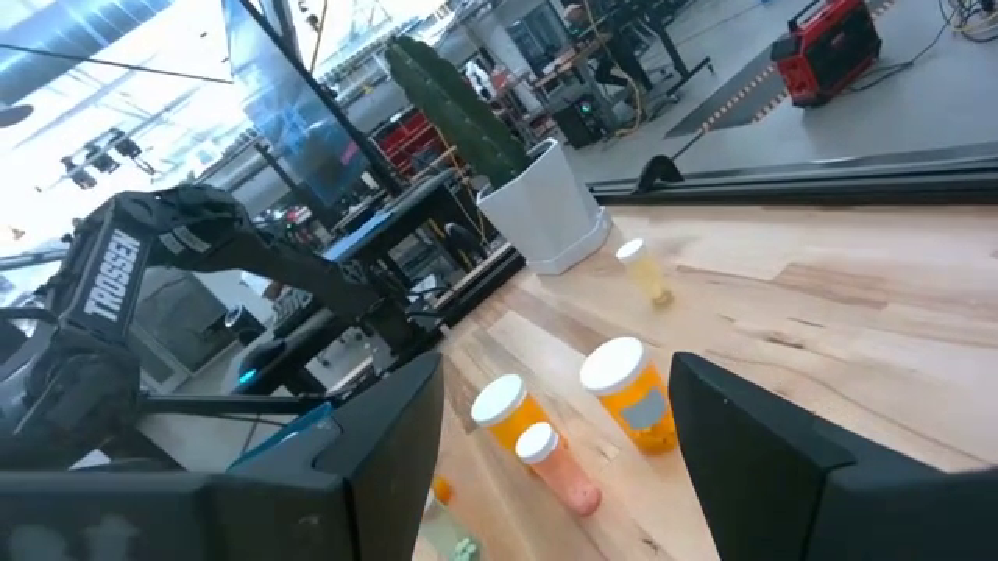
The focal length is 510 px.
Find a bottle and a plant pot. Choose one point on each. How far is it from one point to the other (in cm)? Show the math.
Bottle: at (541, 451), depth ≈ 29.7 cm
Plant pot: at (541, 209), depth ≈ 64.6 cm
Gap in the image plane ≈ 19.4 cm
Depth gap = 64.6 - 29.7 = 34.9 cm
Distance = √(gap in the image plane² + depth gap²) = √(19.4² + 34.9²) = 39.9 cm
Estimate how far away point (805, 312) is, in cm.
34.1
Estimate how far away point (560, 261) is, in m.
0.673
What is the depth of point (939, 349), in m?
0.261
